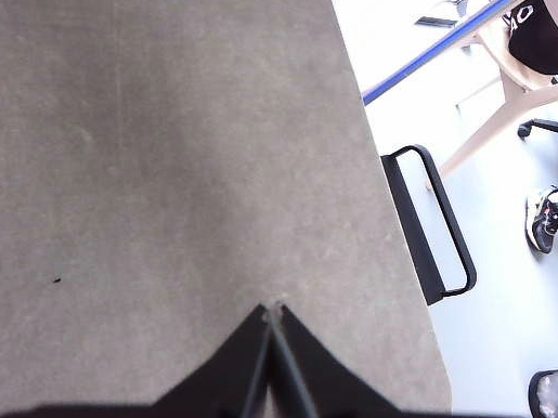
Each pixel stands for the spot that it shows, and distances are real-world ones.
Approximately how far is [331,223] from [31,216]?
282mm

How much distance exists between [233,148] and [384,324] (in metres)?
0.24

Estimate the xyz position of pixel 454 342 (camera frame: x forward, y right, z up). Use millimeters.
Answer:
(1658, 597, -456)

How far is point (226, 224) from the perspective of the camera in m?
0.45

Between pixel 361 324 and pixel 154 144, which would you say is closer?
pixel 154 144

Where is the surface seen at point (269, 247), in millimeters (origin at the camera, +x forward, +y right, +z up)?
(468, -9, -37)

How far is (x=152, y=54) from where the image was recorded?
461 millimetres

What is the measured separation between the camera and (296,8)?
581 mm

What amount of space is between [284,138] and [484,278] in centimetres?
157.6

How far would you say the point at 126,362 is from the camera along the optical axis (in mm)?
373

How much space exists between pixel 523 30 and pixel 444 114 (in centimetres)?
62.1

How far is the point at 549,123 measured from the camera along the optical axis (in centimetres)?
237.0

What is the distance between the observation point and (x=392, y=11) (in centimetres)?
126.9

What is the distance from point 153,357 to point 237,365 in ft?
1.04

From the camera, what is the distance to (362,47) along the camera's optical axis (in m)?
1.46

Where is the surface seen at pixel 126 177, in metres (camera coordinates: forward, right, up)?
(0.414, -0.129, 0.027)

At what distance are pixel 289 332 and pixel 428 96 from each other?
2034 mm

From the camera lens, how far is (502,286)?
6.205 ft

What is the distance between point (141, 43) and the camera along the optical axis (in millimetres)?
458

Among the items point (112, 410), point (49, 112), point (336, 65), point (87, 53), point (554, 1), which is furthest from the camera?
point (554, 1)

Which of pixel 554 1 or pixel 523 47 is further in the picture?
pixel 523 47

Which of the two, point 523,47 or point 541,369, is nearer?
point 523,47

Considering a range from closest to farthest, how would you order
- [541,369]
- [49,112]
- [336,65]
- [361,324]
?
[49,112], [361,324], [336,65], [541,369]
